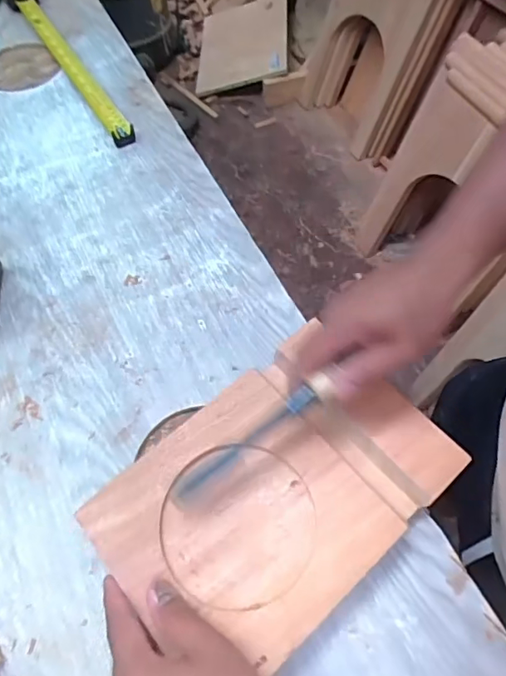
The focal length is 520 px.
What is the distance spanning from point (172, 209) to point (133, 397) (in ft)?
0.737

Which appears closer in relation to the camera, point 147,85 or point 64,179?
point 64,179

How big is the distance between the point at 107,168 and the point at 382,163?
55.45 inches

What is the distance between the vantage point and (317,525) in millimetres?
392

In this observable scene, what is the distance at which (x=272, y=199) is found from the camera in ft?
6.020

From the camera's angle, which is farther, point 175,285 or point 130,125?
point 130,125

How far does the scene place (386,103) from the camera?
1803mm

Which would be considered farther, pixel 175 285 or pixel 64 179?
pixel 64 179

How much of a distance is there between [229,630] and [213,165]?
5.813 ft

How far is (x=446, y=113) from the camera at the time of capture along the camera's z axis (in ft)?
3.940

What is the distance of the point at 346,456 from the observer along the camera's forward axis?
1.400 feet

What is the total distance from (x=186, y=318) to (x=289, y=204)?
1326 mm

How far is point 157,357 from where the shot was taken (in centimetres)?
49.3

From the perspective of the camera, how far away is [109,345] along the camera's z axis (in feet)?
1.640

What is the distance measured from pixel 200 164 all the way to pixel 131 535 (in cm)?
41.6

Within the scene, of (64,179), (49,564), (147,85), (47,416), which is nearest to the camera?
(49,564)

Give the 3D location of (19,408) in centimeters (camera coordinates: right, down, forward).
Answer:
(-20.9, 6.3, 47.2)

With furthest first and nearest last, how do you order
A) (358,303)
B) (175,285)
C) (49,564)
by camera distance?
1. (175,285)
2. (49,564)
3. (358,303)

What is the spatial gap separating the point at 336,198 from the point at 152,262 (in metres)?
1.378

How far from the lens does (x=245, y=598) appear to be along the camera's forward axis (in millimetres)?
372

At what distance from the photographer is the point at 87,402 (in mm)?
473

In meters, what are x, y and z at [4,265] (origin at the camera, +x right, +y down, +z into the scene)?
(-0.263, -0.077, 0.552)

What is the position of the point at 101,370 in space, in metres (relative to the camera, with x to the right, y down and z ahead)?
(-0.140, 0.030, 0.488)
